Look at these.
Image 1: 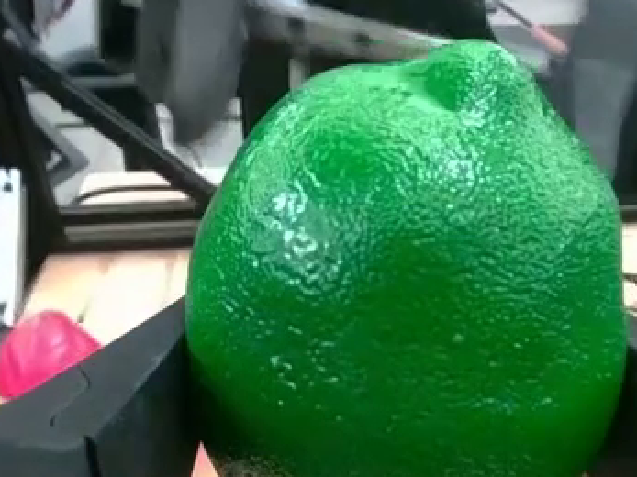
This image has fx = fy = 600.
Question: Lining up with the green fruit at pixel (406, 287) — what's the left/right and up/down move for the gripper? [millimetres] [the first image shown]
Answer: The offset is 0 mm right and 23 mm up.

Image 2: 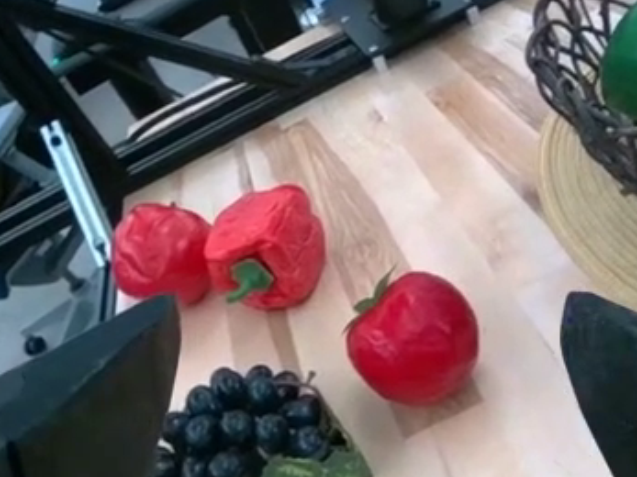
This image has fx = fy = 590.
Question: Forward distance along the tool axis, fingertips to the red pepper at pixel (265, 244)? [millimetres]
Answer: Something like 254 mm.

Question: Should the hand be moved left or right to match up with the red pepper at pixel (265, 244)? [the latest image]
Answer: Left, as far as I can tell.

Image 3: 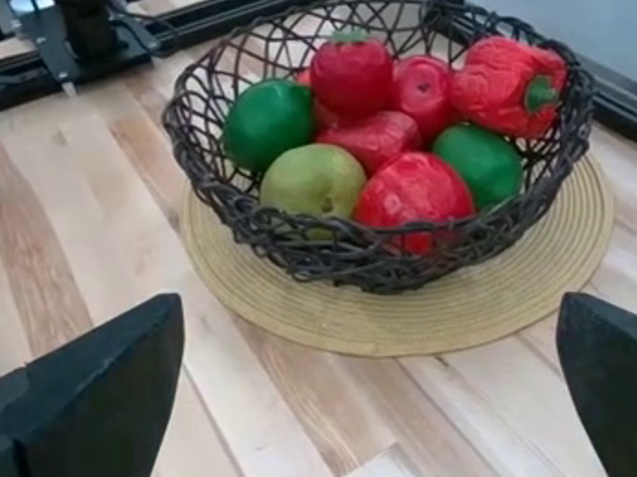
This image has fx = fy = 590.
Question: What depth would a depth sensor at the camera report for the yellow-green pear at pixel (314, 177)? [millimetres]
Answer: It's 424 mm away.

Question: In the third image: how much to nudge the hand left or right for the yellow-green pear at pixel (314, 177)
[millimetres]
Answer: Roughly 14 mm left for the yellow-green pear at pixel (314, 177).

